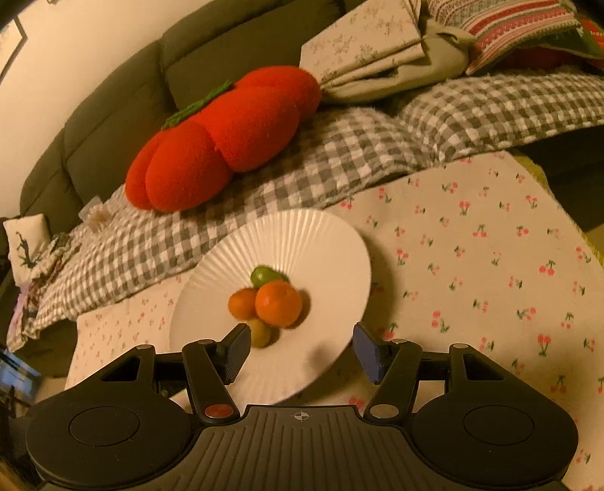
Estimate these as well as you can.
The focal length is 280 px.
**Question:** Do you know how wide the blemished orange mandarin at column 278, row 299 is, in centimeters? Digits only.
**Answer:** 4.3

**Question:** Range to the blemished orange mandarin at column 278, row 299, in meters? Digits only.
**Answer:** 0.240

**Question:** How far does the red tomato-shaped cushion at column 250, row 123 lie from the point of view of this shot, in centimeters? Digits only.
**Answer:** 31.3

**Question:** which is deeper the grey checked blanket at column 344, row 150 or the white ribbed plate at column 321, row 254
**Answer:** grey checked blanket

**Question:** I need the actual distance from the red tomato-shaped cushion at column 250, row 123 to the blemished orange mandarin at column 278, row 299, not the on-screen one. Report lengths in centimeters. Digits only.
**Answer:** 21.8

